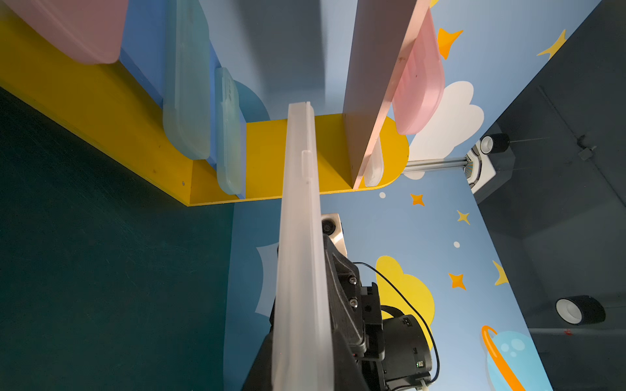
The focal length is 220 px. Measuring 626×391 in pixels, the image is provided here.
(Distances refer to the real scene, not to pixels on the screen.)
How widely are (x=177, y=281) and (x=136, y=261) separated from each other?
0.12m

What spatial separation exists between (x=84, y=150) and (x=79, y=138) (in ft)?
0.05

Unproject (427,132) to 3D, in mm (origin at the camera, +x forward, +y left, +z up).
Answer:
(758, -411, 261)

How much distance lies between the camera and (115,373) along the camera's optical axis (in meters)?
0.32

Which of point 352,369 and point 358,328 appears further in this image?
point 358,328

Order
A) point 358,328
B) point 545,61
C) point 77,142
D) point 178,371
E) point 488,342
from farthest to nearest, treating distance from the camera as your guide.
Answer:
point 488,342 > point 545,61 > point 178,371 > point 77,142 > point 358,328

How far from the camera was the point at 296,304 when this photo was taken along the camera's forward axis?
8.5 cm

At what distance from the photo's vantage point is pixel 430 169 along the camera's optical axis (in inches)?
35.71

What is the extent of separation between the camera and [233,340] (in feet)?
2.25

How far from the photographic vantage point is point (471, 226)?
81.4 cm

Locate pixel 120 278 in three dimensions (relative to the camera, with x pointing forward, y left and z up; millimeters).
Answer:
(332, 287, -92)

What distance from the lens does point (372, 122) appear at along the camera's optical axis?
0.32 meters

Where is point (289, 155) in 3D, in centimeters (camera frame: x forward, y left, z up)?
(14.3, 1.3, 3.5)

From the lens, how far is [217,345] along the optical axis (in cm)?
63.2

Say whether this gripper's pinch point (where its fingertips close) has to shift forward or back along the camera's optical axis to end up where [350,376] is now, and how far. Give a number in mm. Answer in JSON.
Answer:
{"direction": "back", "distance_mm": 29}

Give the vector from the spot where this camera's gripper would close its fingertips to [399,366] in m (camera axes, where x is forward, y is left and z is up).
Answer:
(0.113, -0.086, -0.086)

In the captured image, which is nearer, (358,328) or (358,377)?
(358,377)

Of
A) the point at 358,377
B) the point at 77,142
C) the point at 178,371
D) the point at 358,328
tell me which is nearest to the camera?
the point at 358,377

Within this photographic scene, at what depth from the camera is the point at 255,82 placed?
567mm

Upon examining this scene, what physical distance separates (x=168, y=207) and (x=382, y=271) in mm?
665

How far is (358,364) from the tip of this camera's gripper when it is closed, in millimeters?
107

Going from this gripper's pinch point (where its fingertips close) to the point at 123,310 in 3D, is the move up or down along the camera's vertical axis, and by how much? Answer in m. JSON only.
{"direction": "down", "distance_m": 0.088}

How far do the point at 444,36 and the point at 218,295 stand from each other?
84.7 cm

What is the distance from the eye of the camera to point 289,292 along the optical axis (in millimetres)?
88

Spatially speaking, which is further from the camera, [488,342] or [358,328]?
[488,342]

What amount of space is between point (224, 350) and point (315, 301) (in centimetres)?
73.7

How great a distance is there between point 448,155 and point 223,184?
2.915ft
